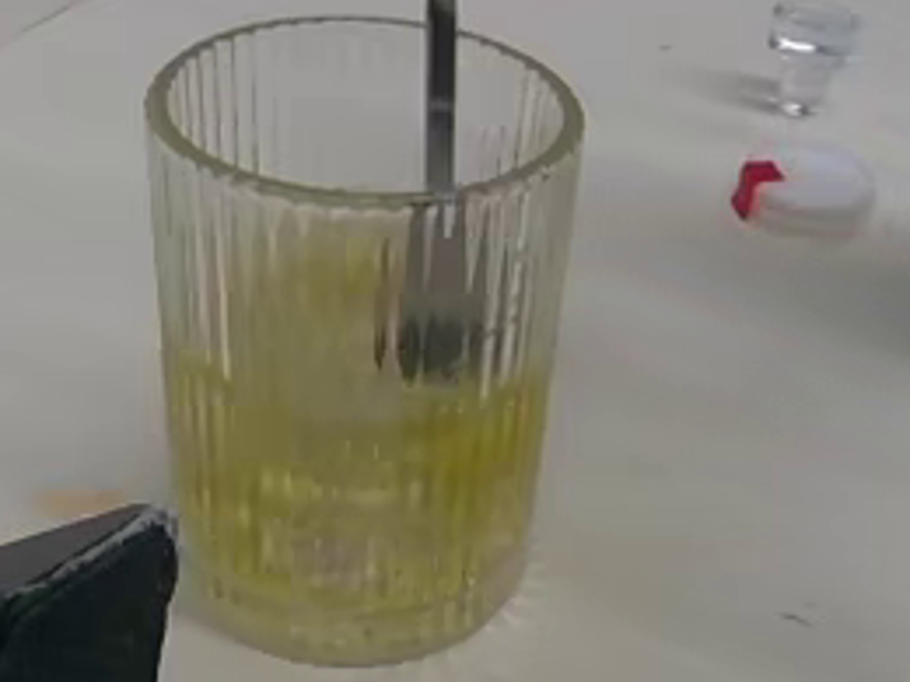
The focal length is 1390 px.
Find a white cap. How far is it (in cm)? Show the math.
Location: (806, 187)
Opposite edges: (736, 192), (873, 192)
Size in pixels = 873 - 736 = 137 px
Physical size ~ 4.0 cm
Distance from the camera = focal length * physical size / size in pixels = 1390 * 4.0 / 137 = 40.6 cm
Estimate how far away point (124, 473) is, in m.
0.283
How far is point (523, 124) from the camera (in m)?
0.246
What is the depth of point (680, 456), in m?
0.305
